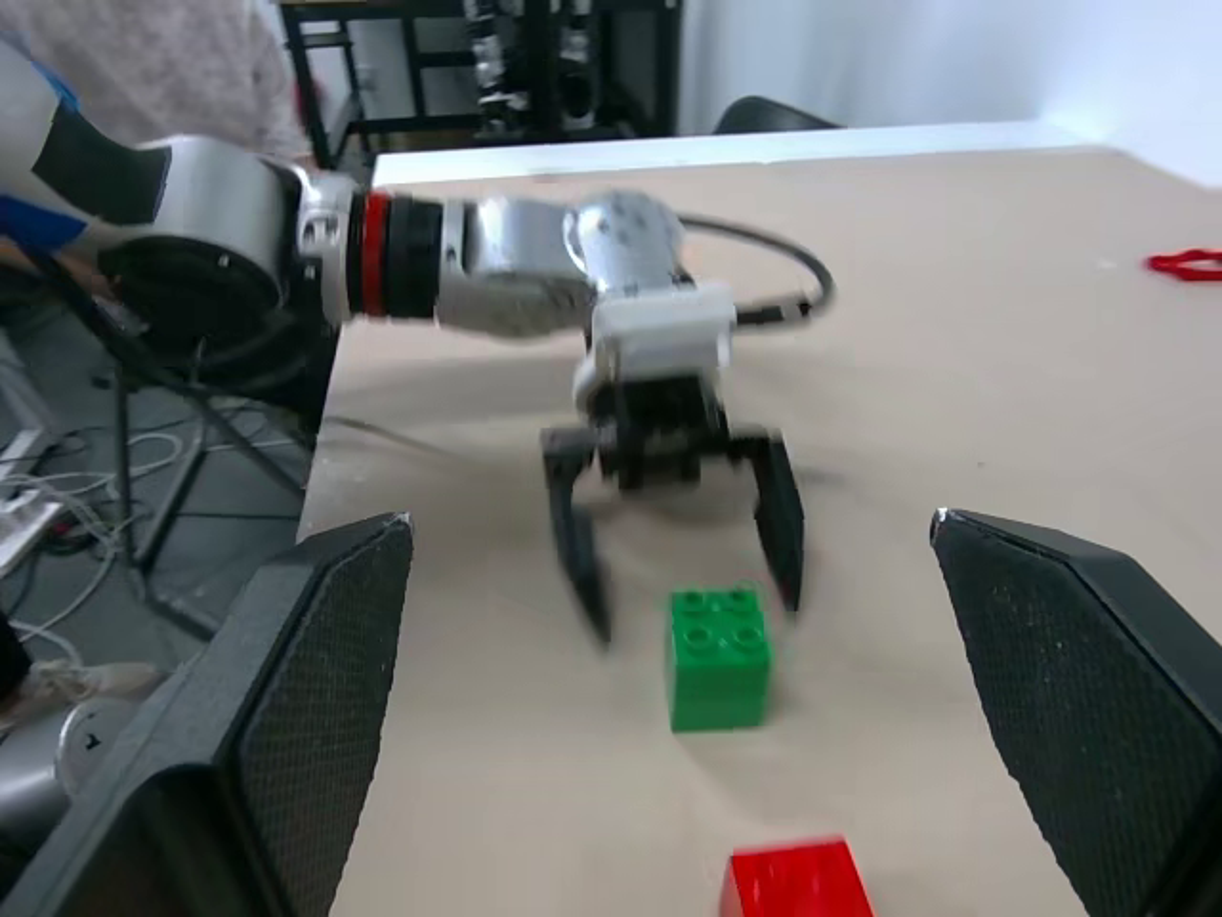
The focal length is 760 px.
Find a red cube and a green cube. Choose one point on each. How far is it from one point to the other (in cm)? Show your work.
Red cube: pixel (797, 883), depth ≈ 17.5 cm
Green cube: pixel (718, 658), depth ≈ 22.6 cm
Gap in the image plane ≈ 4.1 cm
Depth gap = 22.6 - 17.5 = 5.1 cm
Distance = √(gap in the image plane² + depth gap²) = √(4.1² + 5.1²) = 6.5 cm
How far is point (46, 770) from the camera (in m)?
0.35
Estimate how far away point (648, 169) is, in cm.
72.2
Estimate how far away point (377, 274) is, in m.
0.32
